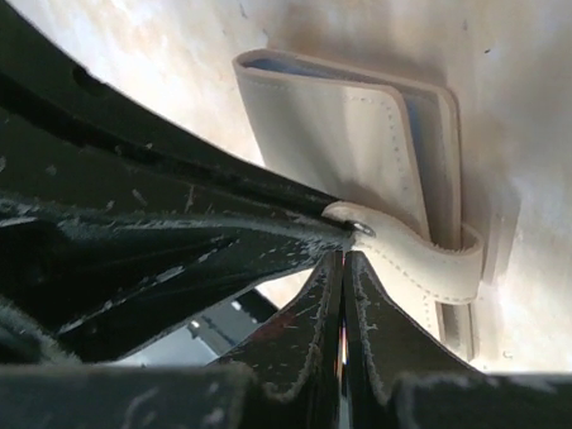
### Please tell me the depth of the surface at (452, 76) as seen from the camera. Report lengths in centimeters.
~12.4 cm

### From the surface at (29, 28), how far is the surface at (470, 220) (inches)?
~4.5 in

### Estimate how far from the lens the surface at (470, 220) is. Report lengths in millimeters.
~146 mm

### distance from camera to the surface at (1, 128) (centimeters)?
~10.4 cm

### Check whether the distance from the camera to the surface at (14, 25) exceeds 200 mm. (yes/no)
no

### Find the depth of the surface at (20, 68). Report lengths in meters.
~0.113 m

